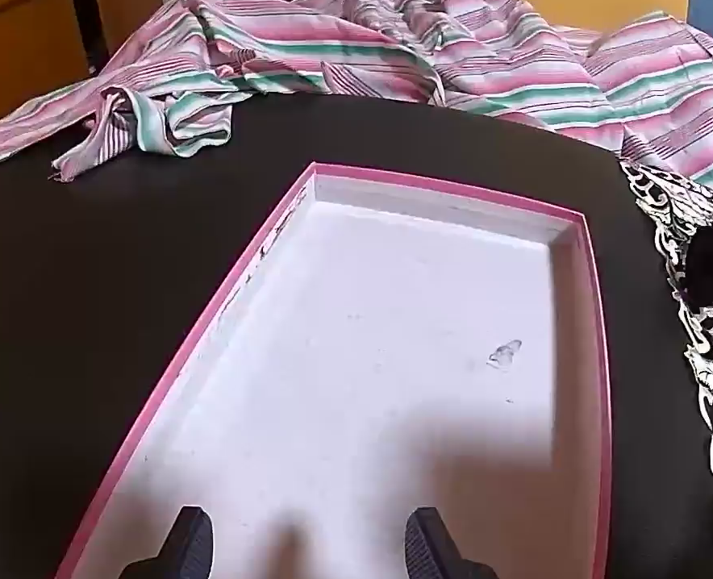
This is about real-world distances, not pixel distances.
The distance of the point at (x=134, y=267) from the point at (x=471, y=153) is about two hundred ninety-two millimetres.
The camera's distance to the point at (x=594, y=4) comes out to seven hundred eighty millimetres.
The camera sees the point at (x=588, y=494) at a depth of one hundred seventy-nine millimetres.
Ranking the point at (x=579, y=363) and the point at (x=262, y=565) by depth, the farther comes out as the point at (x=579, y=363).
